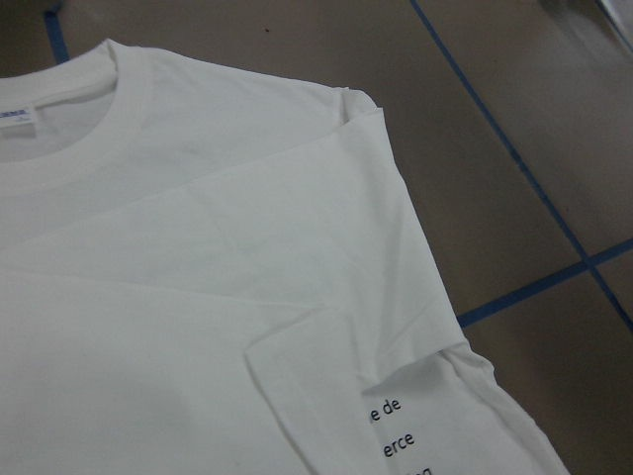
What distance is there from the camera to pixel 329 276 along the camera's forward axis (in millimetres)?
344

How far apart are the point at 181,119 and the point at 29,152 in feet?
0.36

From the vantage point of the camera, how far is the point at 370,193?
1.293ft

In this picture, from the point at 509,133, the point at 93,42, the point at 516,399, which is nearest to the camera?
the point at 516,399

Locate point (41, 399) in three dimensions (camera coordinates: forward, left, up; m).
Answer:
(0.253, 0.152, -0.088)

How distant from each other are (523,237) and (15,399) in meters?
0.41

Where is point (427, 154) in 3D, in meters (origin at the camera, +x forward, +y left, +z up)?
(0.440, -0.106, 0.082)

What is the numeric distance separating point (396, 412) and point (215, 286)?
14.9 cm

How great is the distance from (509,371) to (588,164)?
11.34 inches

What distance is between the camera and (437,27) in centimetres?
54.5

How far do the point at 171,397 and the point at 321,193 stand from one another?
0.629 feet

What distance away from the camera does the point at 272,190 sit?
1.199 ft

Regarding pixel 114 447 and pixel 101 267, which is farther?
pixel 101 267

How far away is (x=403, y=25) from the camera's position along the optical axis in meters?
0.52

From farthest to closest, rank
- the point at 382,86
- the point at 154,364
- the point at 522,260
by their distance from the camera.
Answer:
the point at 382,86, the point at 522,260, the point at 154,364

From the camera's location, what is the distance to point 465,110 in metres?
0.49

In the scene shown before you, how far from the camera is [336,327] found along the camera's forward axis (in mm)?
326

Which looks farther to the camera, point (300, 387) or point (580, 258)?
point (580, 258)

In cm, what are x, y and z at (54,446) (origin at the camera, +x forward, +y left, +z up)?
(24.5, 14.0, -11.1)

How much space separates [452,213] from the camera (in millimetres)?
415

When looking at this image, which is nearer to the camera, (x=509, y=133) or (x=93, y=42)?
(x=93, y=42)

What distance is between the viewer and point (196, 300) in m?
0.31

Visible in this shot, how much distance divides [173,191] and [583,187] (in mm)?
419
